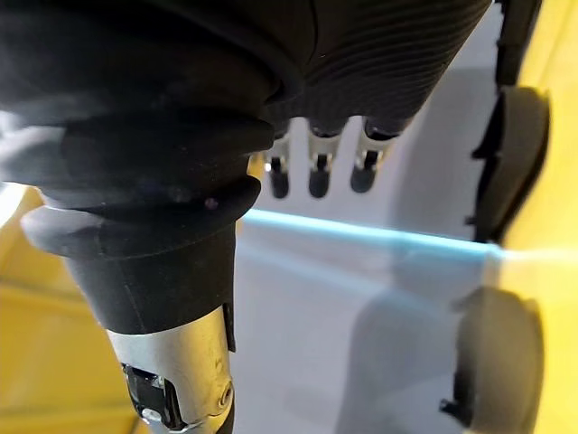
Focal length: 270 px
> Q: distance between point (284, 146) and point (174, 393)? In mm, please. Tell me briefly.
143 mm
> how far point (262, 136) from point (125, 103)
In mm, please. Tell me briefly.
~28 mm
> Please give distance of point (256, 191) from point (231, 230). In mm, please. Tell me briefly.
The distance is about 15 mm.
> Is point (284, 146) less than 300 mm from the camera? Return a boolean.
true
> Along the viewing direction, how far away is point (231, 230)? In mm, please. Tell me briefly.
Somewhere near 77 mm.
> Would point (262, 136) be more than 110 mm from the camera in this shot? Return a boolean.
false
